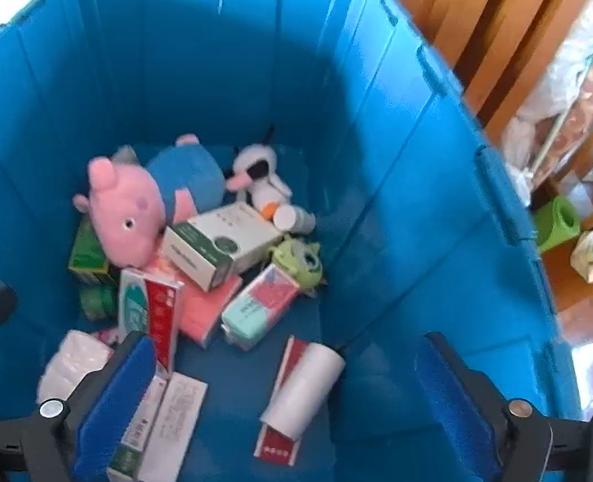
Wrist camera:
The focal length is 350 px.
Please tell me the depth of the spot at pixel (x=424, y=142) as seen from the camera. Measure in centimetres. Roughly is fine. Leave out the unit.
23

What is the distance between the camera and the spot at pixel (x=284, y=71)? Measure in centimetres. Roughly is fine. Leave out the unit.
42

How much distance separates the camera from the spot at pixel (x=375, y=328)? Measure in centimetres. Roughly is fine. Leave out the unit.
29

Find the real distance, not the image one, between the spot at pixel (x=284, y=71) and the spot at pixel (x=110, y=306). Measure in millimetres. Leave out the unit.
364

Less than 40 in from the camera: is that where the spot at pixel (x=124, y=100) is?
Yes

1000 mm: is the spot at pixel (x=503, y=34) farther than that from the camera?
No

